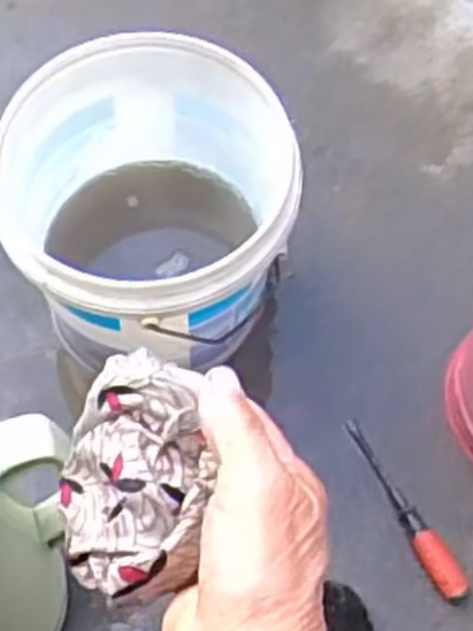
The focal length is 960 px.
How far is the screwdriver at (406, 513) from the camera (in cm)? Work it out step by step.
Edge pixels: (351, 421), (462, 601)
Actual size across the view ≈ 16.7 cm
Size in the image = sqrt((462 - 351)^2 + (601 - 421)^2) = 211 px
Distance from the camera = focal length * actual size / size in the image = 960 * 16.7 / 211 = 76.0 cm
